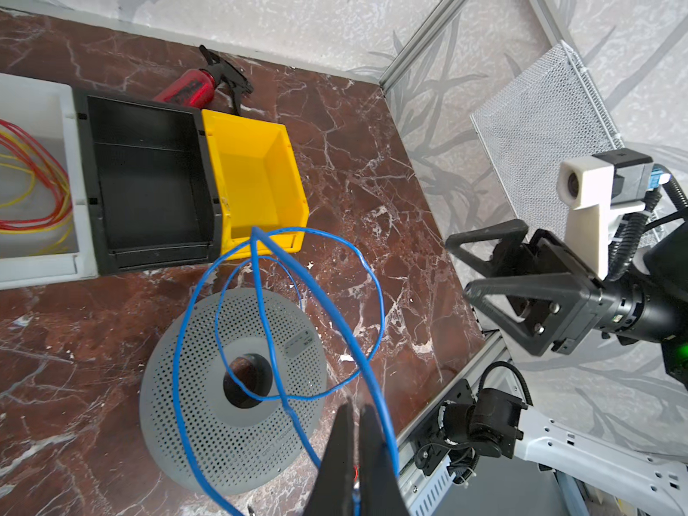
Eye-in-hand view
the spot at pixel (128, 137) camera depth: 15 in
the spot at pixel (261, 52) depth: 24 in
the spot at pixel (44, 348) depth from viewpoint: 12 in
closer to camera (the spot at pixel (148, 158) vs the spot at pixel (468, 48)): The spot at pixel (148, 158)
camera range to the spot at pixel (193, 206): 16 in
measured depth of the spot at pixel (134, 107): 14 in
